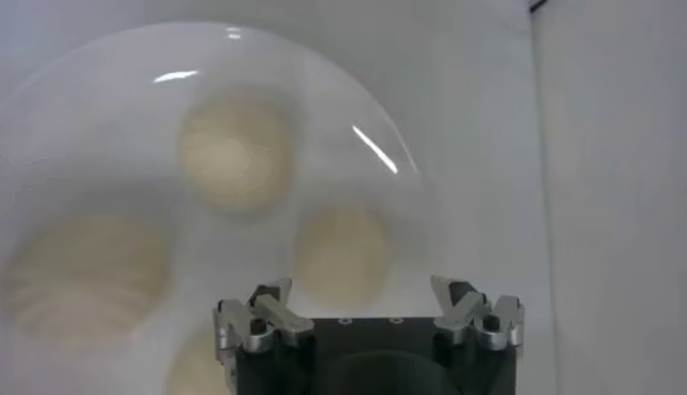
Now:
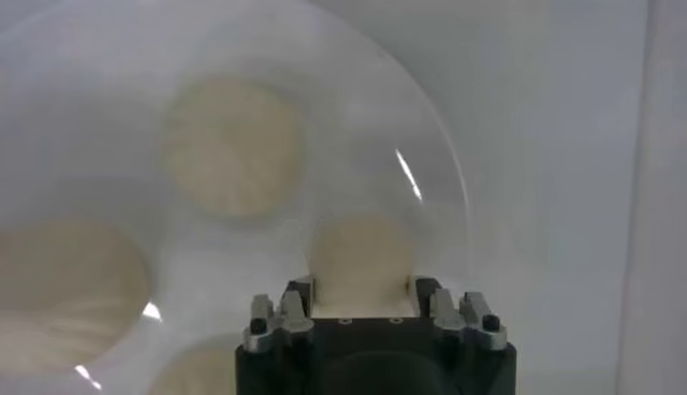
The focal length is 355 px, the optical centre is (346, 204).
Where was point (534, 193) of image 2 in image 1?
[471, 183]
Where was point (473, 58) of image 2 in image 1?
[414, 80]
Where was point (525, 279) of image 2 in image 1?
[474, 252]
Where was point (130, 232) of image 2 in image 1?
[151, 224]
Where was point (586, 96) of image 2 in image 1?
[500, 107]
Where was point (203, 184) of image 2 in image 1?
[211, 182]
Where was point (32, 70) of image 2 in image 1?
[74, 91]
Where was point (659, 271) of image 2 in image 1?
[571, 237]
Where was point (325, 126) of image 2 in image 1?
[307, 133]
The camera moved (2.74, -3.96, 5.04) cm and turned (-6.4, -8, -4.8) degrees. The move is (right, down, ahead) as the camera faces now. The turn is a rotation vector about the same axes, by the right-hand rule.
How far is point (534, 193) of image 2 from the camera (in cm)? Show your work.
Match in image 1: (471, 183)
Lens distortion: small
With the camera's turn undone = (471, 183) rotated by (6.4, 8, 4.8) degrees = (535, 154)
Disparity in y = 154 - 193 = -39 px
Pixels from centre = 154 - 204 = -50 px
Depth = (focal length * move down - pixels from centre * move ahead) / disparity = (355 * (-3.96) - (-50) * 5.04) / (-39) = (-1405.8 - (-252)) / (-39) = -1153.8 / (-39) = 29.6 cm
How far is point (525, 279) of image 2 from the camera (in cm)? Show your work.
Match in image 1: (474, 252)
Lens distortion: small
With the camera's turn undone = (474, 252) rotated by (6.4, 8, 4.8) degrees = (528, 227)
Disparity in y = 227 - 279 = -52 px
Pixels from centre = 227 - 204 = 23 px
Depth = (focal length * move down - pixels from centre * move ahead) / disparity = (355 * (-3.96) - 23 * 5.04) / (-52) = (-1405.8 - 115.92) / (-52) = -1521.72 / (-52) = 29.3 cm
